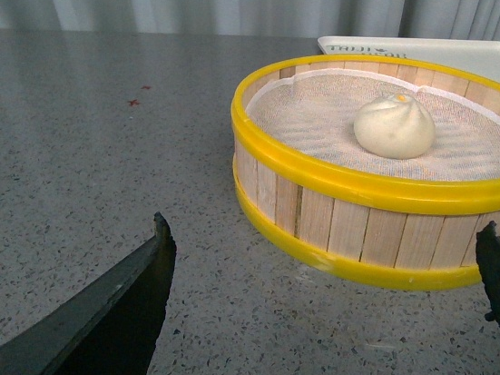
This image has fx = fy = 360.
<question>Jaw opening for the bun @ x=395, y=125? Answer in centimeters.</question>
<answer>Around 5.8 cm.</answer>
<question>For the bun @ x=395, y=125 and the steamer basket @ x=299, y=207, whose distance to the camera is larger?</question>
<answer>The bun.</answer>
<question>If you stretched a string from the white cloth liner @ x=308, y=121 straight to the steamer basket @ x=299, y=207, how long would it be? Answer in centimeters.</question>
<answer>Around 12.8 cm.</answer>
